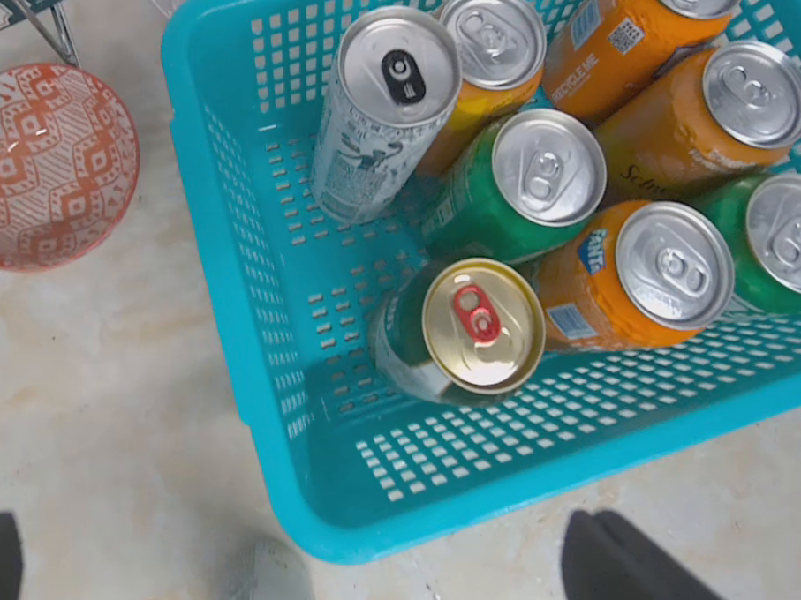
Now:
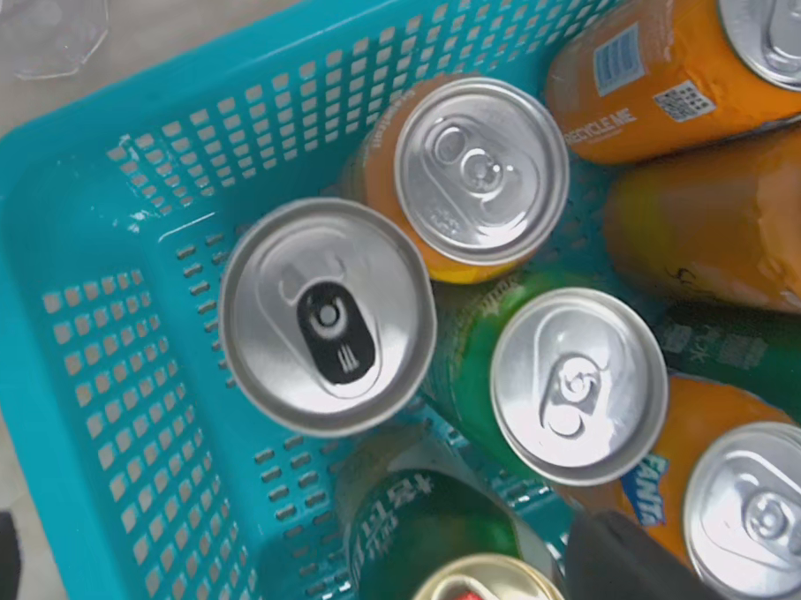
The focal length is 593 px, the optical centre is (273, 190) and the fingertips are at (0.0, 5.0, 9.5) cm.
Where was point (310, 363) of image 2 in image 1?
[386, 90]
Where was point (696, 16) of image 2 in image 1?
out of view
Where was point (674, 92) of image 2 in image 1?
[619, 28]
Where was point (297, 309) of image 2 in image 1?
[382, 61]
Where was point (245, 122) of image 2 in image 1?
[336, 29]
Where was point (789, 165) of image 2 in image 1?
[689, 69]
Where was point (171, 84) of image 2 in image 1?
out of view
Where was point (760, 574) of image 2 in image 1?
[670, 302]
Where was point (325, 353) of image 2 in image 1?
[396, 86]
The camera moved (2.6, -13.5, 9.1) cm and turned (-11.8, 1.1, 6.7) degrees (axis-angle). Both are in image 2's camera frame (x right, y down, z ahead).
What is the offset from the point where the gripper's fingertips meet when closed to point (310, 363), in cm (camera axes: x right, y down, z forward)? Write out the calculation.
In image 1: (386, 90)
Lens distortion: small
With the camera's turn undone = (386, 90) rotated by (11.8, -1.1, -6.7) degrees = (360, -54)
Parallax in y = -54 - 363 = -417 px
Pixels from centre = -54 - 190 = -244 px
Depth = (focal length * move down - pixels from centre * move ahead) / parallax = (593 * (-13.5) - (-244) * 9.1) / (-417) = (-8005.5 - (-2220.4)) / (-417) = -5785.1 / (-417) = 13.9 cm
Right of the camera: about 0.8 cm
Down from the camera: about 3.8 cm
From the fingertips = (right, down, depth) - fingertips = (0.8, 3.8, 13.9) - (0.0, 5.0, 9.5) = (0.8, -1.2, 4.4) cm
Between the fingers? no
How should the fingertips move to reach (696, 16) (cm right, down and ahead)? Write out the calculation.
In image 1: out of view, so can't triangulate
Depth: about 19.4 cm
Right of the camera: about 13.8 cm
Down from the camera: about -5.4 cm
From the fingertips = (right, down, depth) - fingertips = (13.8, -5.4, 19.4) - (0.0, 5.0, 9.5) = (13.8, -10.4, 9.9) cm
Between the fingers? no
